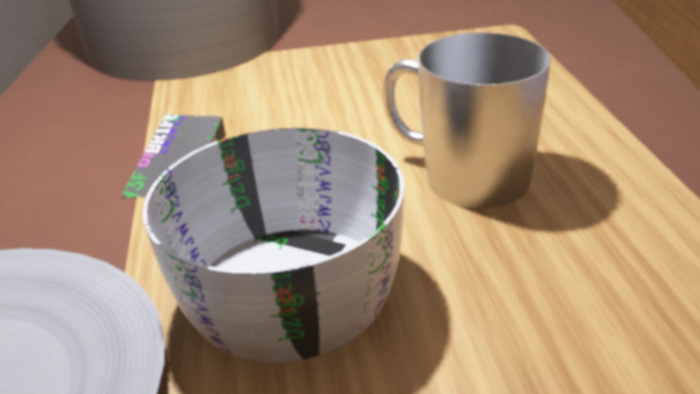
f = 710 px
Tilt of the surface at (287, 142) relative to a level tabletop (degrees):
89 deg
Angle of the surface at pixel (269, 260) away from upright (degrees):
90 deg
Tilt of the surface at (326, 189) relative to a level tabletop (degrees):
80 deg
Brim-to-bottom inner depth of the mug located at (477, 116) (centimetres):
9.6 centimetres
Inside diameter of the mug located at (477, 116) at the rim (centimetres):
8.9 centimetres
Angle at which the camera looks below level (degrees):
34 deg
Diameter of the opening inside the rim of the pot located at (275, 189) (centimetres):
14.4 centimetres
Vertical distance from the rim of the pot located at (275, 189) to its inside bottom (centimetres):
7.4 centimetres
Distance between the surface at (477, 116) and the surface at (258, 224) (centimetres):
16.7 centimetres
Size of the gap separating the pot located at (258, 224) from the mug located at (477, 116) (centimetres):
6.1 centimetres
